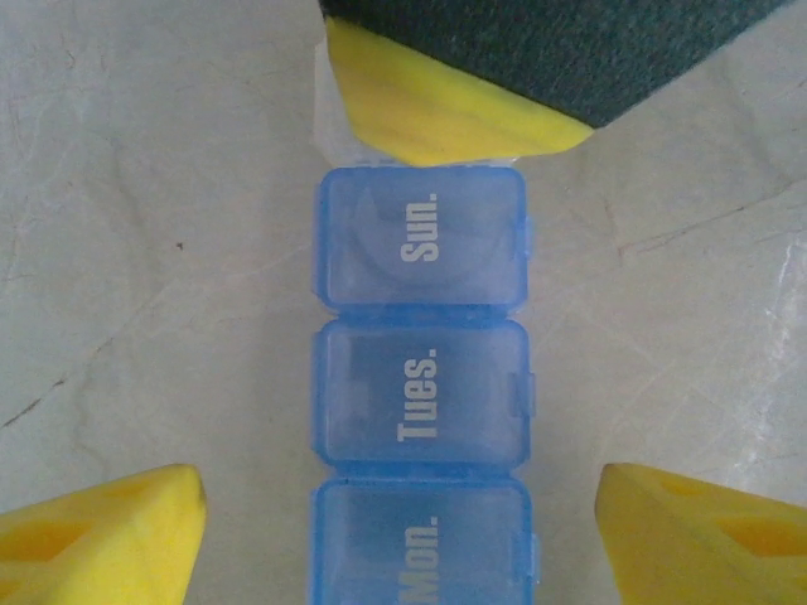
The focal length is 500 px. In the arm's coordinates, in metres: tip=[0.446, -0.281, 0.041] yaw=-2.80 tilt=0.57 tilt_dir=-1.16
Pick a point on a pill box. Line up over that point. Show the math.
Pill box: pixel (420, 378)
Where the gripper would land: (400, 491)
Error right in the picture ≈ 0.003 m
Error up in the picture ≈ 0.021 m
Picture right, in the arm's axes = (cos(yaw), sin(yaw)) = (cos(-2.80), sin(-2.80)) = (-0.942, -0.335)
Picture up, in the arm's axes = (-sin(yaw), cos(yaw)) = (0.335, -0.942)
Move = error right · picture right + error up · picture up = 0.003 · (-0.942, -0.335) + 0.021 · (0.335, -0.942) = (0.004, -0.021) m
Target = tip + move = (0.446, -0.281) + (0.004, -0.021) = (0.450, -0.302) m
Length of the move = √(0.004² + (-0.021)²) = 0.021 m
Already lined up (within 0.02 m)? 0.021 ≥ 0.02, so no
